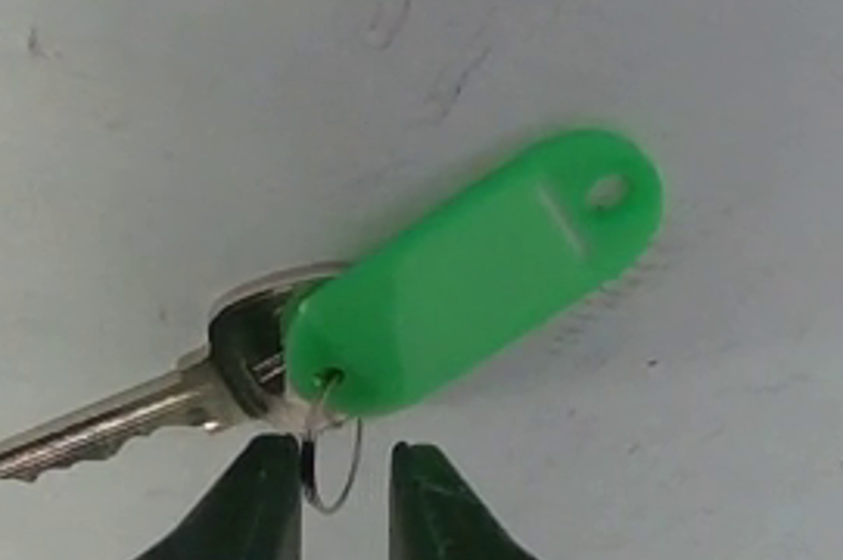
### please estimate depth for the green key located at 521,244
14.4 cm or so.

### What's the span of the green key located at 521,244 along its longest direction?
5.0 cm.

